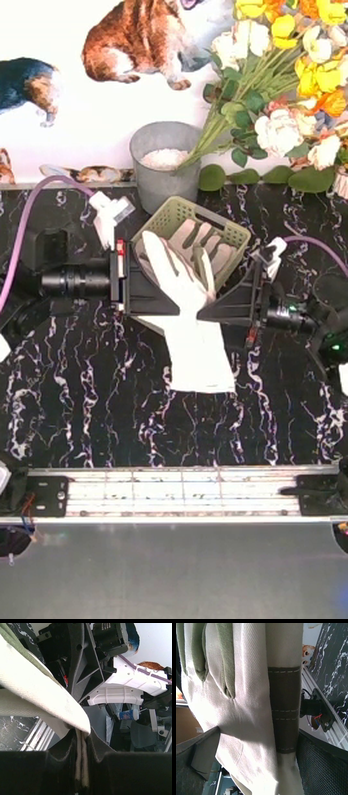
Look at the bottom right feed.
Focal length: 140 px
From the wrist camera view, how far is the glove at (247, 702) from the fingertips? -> 5.4 centimetres
